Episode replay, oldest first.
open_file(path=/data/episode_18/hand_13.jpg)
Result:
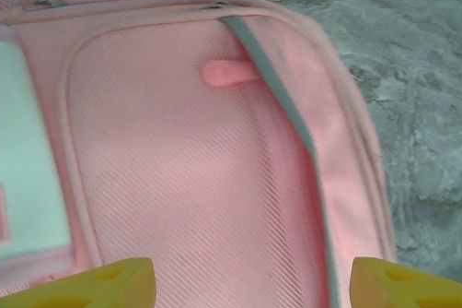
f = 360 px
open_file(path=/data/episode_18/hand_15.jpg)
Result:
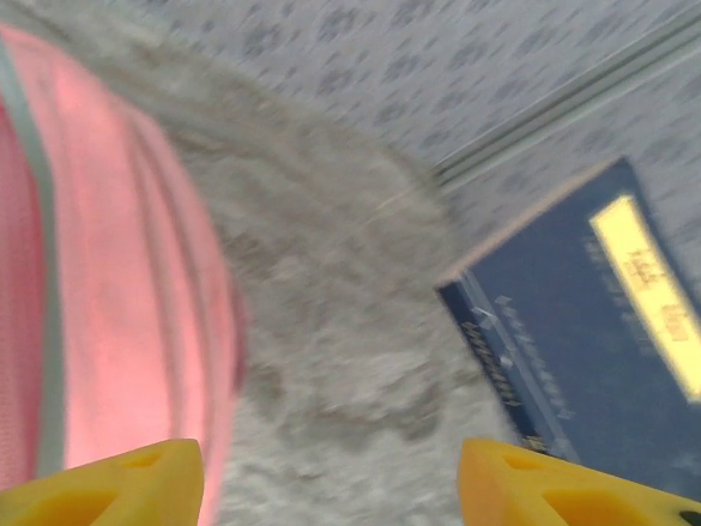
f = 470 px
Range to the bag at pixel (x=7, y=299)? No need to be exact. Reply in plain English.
6 in or so.

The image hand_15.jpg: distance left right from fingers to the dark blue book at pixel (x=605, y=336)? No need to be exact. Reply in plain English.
Best guess: 4 in to the right.

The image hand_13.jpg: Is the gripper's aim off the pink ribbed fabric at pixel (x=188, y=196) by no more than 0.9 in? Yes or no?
no

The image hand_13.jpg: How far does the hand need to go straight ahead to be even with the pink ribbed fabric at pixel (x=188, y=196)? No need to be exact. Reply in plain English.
I'd say 3 in.

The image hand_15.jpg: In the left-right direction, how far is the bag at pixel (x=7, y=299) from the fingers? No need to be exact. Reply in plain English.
About 4 in to the left, I think.

